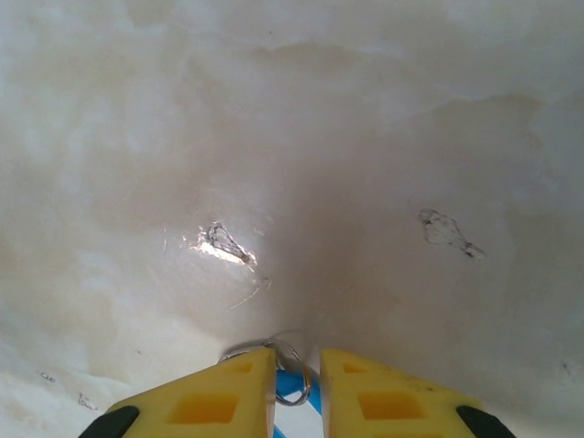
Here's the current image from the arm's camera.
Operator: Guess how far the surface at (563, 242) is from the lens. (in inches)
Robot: 3.1 inches
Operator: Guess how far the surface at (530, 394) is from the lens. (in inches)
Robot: 3.5 inches
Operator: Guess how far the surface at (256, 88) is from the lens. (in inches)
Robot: 3.3 inches
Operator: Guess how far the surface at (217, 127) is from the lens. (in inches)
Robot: 3.4 inches
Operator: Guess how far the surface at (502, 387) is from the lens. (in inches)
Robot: 3.6 inches
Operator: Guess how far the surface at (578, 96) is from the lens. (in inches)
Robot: 2.8 inches
